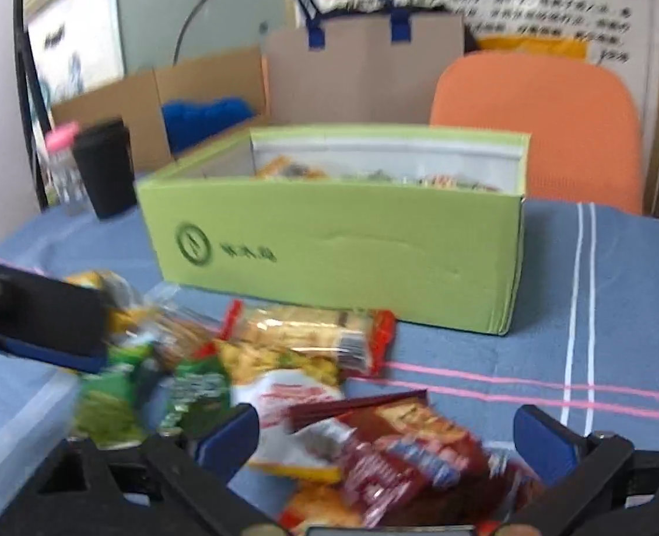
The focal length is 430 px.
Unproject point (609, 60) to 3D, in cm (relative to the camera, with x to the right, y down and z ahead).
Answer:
(61.0, -49.4, 75.8)

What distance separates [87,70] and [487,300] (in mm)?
2087

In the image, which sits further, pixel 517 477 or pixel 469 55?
pixel 469 55

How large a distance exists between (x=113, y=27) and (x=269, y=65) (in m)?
1.079

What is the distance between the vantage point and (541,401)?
197mm

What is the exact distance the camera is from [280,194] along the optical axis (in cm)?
26.5

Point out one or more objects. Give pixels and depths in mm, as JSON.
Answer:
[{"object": "table", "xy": [642, 295], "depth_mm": 255}]

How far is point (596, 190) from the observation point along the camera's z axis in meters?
0.587

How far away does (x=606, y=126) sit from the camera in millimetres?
563

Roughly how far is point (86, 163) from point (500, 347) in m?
0.532

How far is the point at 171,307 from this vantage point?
277mm

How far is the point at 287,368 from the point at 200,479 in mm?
124

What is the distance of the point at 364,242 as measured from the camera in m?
0.255

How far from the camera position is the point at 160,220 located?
0.327m

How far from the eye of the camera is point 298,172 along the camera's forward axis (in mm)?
375

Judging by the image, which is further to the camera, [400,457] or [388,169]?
[388,169]

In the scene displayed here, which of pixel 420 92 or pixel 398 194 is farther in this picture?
pixel 420 92

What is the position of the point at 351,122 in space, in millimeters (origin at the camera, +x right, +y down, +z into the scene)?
(40, -302, 870)
